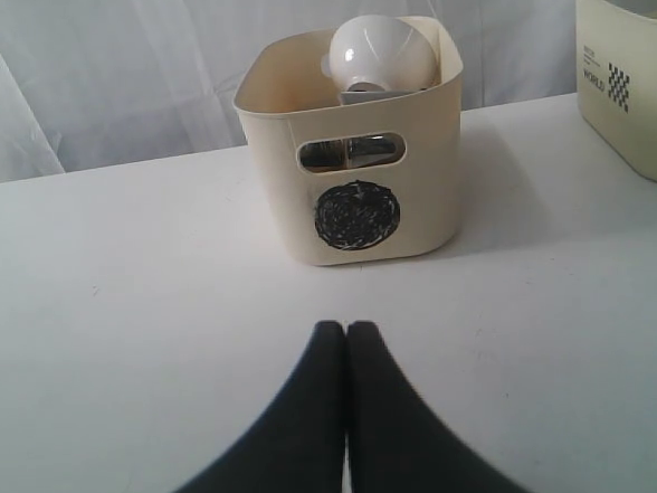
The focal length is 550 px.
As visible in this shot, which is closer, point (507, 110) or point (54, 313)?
point (54, 313)

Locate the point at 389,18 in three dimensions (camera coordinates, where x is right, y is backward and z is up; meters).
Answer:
(0.057, -0.501, 0.212)

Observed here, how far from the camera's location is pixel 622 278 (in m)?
0.39

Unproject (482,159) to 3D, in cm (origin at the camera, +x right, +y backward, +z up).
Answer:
(16.5, -58.3, 9.3)

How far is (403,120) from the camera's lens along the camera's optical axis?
0.37 m

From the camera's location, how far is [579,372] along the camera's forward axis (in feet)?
1.08

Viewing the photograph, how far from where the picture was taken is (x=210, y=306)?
0.45 m

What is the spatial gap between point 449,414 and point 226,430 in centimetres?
13.3

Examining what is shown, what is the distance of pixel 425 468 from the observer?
6.8cm

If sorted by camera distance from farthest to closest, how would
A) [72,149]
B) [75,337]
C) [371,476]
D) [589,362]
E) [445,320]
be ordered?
[72,149] > [75,337] > [445,320] > [589,362] > [371,476]

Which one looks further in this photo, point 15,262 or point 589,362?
point 15,262

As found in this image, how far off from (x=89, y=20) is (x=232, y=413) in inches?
23.47

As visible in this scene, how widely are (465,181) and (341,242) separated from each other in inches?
6.95

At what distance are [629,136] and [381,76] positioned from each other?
0.23 meters

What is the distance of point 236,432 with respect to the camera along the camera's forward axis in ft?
1.11

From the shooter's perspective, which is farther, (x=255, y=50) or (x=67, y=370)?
(x=255, y=50)

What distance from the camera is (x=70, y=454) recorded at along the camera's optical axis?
346mm

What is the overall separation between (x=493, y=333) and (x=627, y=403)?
0.283ft

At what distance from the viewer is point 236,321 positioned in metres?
0.43

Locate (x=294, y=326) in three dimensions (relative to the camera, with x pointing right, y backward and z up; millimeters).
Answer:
(-25, -410, -59)

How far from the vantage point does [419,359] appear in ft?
1.18

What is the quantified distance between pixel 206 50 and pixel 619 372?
0.62 meters

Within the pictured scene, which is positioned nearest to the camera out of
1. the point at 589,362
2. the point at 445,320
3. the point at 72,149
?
the point at 589,362
